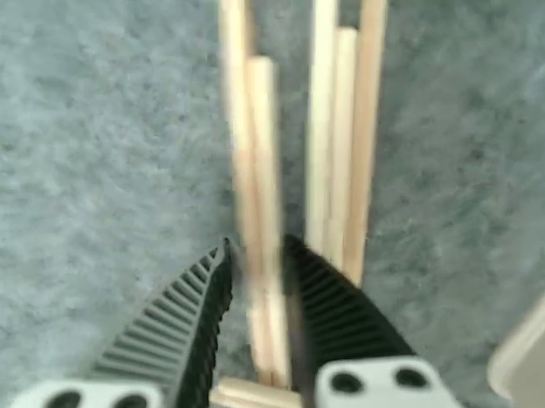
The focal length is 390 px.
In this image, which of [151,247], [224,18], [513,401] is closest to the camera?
[224,18]

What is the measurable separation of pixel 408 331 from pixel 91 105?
4.52 inches

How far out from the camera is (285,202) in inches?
4.28

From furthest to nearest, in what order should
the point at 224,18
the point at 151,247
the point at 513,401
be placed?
the point at 513,401
the point at 151,247
the point at 224,18

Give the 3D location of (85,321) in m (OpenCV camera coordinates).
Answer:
(-0.057, 0.035, 0.119)

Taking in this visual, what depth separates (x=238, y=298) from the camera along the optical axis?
11.8 cm

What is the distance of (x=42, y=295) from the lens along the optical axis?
11.5 centimetres

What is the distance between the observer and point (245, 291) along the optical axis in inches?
4.59

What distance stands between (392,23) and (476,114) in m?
0.032

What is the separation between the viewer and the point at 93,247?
0.110 m

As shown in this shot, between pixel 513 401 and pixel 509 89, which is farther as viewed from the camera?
pixel 513 401

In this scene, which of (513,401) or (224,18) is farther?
(513,401)

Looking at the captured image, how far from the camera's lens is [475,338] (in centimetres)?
13.2

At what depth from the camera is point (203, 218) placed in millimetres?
109

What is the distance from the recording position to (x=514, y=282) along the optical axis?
0.124 meters

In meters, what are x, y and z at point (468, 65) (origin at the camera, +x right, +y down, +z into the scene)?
(0.048, -0.034, 0.097)

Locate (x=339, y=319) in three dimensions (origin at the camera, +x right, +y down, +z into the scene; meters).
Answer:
(0.016, 0.027, 0.091)

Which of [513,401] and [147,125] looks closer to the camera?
[147,125]

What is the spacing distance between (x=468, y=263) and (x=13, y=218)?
0.428ft

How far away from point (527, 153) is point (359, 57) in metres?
0.054

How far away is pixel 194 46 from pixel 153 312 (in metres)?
0.064

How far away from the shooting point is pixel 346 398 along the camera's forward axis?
0.229 feet

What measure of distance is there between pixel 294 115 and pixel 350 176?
0.023m
